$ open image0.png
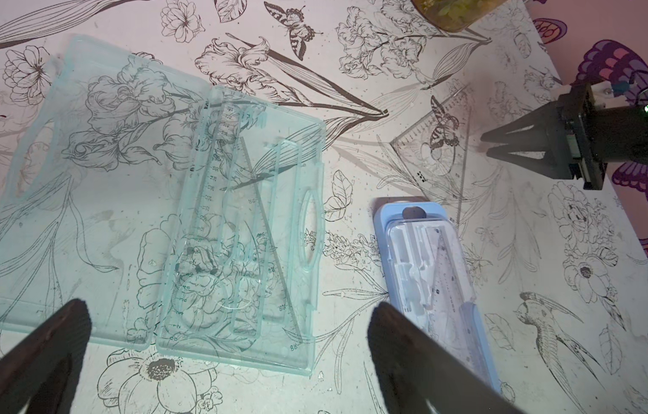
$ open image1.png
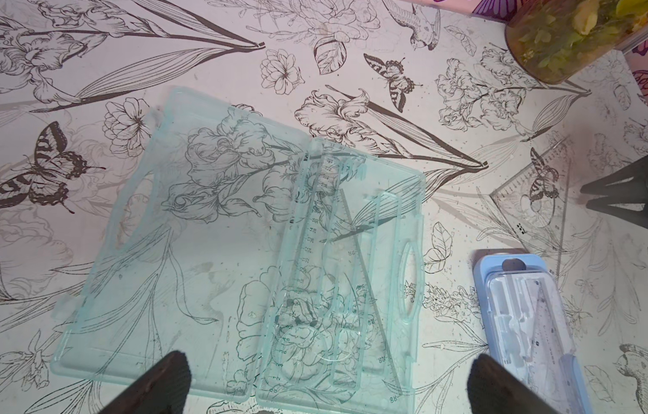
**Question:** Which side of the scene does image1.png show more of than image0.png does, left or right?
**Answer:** left

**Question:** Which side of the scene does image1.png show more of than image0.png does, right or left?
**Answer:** left

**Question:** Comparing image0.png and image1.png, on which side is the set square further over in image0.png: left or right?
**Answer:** left

